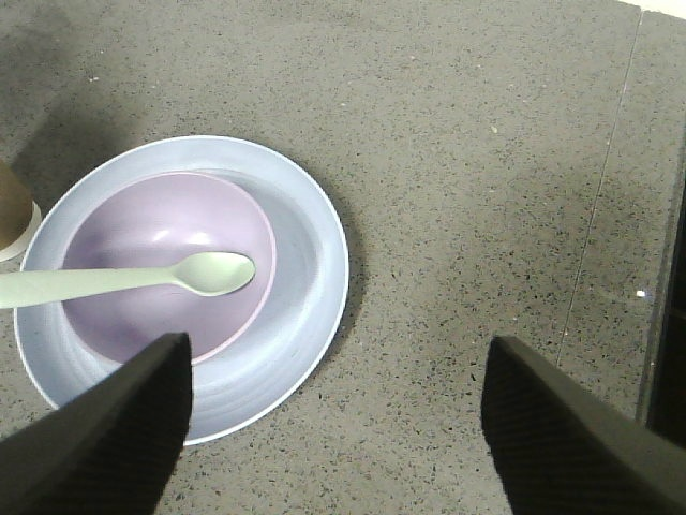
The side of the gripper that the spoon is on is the left.
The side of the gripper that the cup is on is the left.
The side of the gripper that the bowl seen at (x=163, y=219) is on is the left.
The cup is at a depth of 38.8 centimeters.
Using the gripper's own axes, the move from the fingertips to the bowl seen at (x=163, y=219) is 12.5 centimeters to the left, 5.2 centimeters down and 26.0 centimeters forward.
